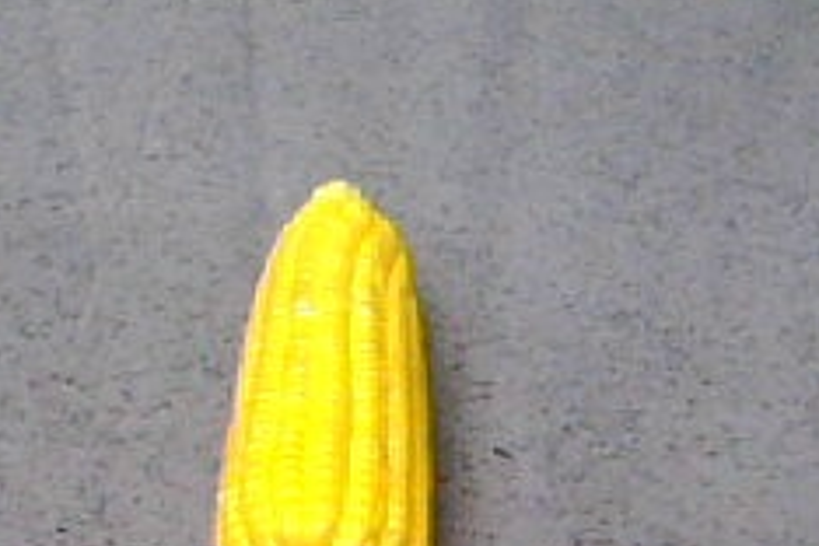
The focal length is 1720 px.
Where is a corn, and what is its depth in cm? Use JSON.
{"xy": [330, 460], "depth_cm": 38.2}
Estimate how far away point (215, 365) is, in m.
0.489
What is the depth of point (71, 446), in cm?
46.2
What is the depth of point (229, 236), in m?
0.540
